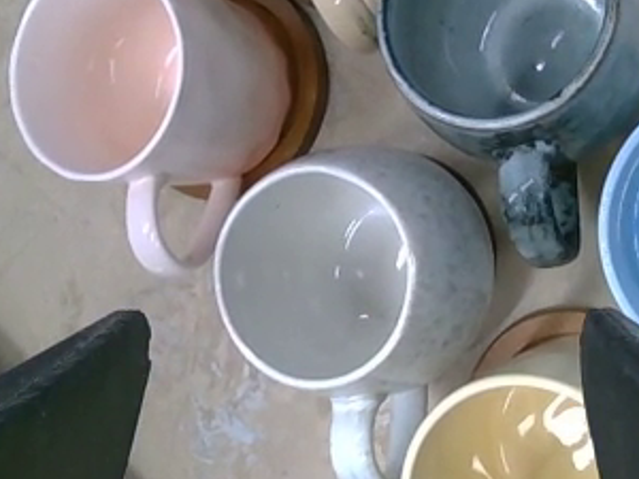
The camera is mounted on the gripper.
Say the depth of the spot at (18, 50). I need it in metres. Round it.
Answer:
0.34 metres
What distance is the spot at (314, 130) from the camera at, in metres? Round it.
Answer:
0.38 metres
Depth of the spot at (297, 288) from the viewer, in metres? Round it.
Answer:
0.33 metres
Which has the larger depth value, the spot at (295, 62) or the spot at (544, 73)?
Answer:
the spot at (295, 62)
